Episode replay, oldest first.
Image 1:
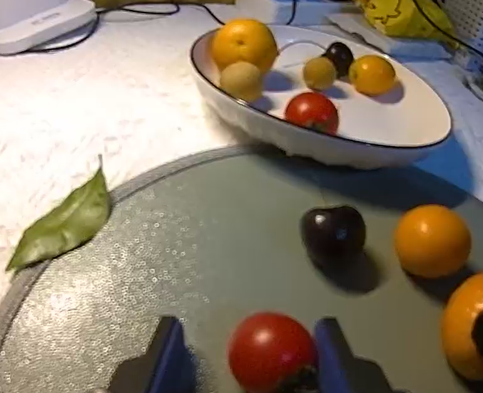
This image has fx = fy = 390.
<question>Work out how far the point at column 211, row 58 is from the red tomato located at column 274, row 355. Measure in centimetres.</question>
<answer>19.9 centimetres.</answer>
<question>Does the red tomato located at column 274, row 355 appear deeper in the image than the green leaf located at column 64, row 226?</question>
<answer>Nope.</answer>
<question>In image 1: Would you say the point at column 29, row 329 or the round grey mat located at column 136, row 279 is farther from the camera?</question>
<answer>The round grey mat located at column 136, row 279.</answer>
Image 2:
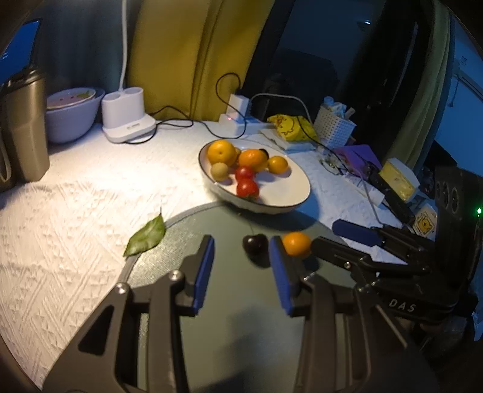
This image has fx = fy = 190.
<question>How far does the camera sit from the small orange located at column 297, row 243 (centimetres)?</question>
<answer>18.6 centimetres.</answer>
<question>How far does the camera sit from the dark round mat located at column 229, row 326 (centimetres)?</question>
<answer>13.1 centimetres.</answer>
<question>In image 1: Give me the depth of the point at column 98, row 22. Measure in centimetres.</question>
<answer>32.9 centimetres.</answer>
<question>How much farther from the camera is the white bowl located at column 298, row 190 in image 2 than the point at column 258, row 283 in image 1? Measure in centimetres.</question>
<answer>13.4 centimetres.</answer>
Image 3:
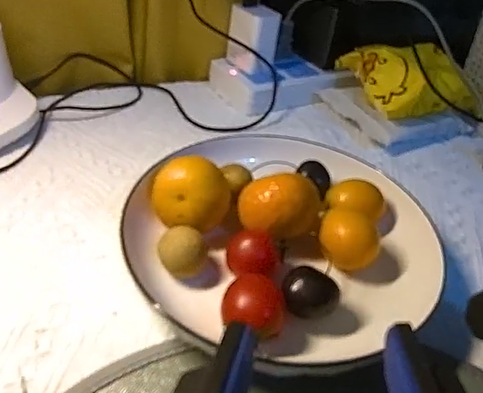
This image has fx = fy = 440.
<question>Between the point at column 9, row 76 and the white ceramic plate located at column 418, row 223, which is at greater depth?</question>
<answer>The point at column 9, row 76.</answer>
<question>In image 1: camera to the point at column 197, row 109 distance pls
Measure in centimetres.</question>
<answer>23.5 centimetres.</answer>
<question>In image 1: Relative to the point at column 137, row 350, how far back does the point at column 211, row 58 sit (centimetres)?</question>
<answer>12.4 centimetres.</answer>
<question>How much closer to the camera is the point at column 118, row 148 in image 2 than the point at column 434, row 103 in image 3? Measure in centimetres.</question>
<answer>10.0 centimetres.</answer>
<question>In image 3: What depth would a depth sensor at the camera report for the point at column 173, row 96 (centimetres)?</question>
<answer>37.8 centimetres.</answer>
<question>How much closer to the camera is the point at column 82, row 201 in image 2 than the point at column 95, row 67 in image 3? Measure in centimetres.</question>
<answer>22.0 centimetres.</answer>
